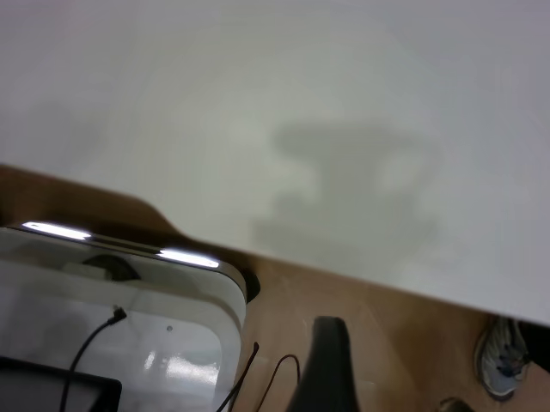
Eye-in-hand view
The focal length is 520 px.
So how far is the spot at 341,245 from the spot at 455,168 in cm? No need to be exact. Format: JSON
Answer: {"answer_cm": 12}
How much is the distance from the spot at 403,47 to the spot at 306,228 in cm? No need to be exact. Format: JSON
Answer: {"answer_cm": 18}
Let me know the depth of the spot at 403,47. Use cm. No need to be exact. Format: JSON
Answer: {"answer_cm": 45}
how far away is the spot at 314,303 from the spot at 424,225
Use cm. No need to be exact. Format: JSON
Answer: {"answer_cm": 90}
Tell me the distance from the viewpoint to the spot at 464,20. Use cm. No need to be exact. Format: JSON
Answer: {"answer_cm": 45}
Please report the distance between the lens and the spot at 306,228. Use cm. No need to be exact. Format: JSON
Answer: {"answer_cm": 47}
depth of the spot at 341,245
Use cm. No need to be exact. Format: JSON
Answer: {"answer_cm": 47}
